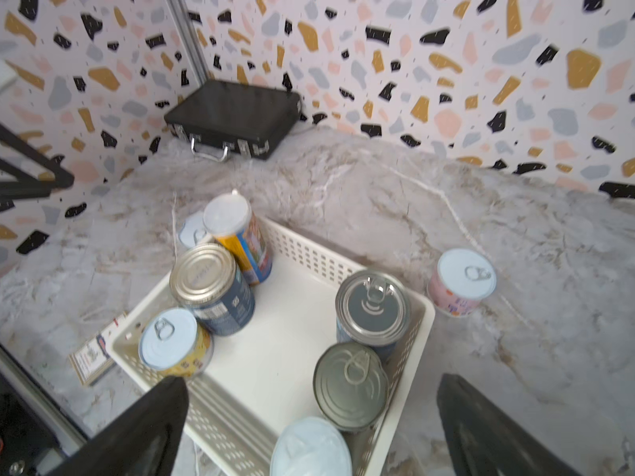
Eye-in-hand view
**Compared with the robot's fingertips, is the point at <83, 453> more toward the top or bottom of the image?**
Bottom

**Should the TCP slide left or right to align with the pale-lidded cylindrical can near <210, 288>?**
Left

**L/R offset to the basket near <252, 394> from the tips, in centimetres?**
Left by 8.5 centimetres

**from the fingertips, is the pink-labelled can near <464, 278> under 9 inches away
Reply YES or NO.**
NO

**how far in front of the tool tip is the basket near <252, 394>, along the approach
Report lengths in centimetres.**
Roughly 17.1 centimetres

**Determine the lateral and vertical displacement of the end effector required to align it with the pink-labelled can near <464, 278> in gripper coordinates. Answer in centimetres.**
Right by 20.3 centimetres / down by 12.5 centimetres

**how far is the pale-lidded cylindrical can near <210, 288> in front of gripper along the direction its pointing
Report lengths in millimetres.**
Roughly 206 millimetres

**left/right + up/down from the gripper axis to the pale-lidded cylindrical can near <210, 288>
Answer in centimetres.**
Left by 13.1 centimetres / down by 11.3 centimetres

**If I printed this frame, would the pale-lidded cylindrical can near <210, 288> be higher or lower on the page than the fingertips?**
Higher

